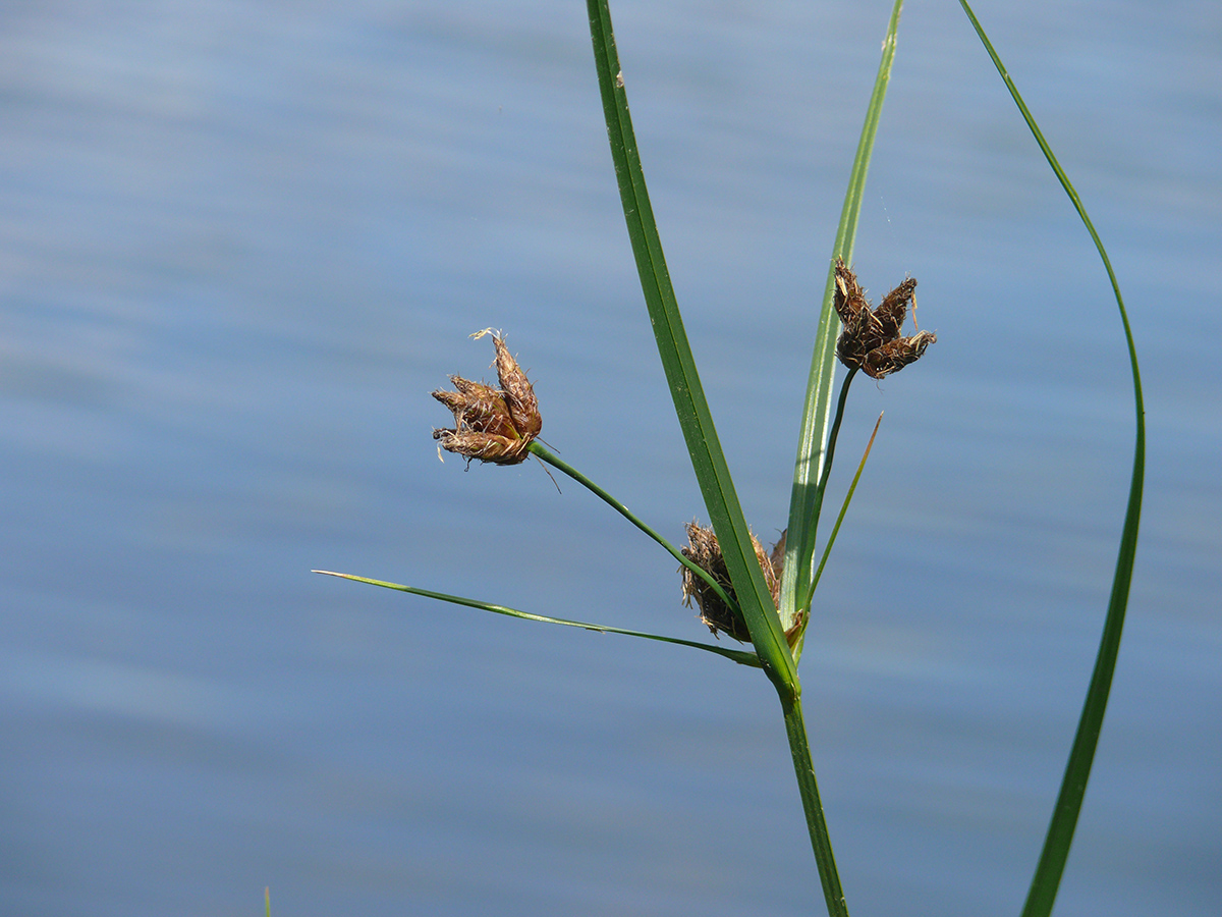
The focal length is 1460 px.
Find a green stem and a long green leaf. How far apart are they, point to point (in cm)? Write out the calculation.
Green stem: pixel (824, 484), depth: about 20.5 cm
Long green leaf: pixel (542, 617), depth: about 20.7 cm
Difference in the image plane: about 4.4 cm
Depth difference = 20.7 - 20.5 = 0.2 cm
Straight-line distance = sqrt(difference in the image plane^2 + depth difference^2) = sqrt(4.4^2 + 0.2^2) = 4.4 cm
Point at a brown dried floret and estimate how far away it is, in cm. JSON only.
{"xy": [491, 414], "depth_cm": 21.3}
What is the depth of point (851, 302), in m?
0.221
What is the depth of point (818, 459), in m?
0.211
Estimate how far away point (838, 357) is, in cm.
22.6
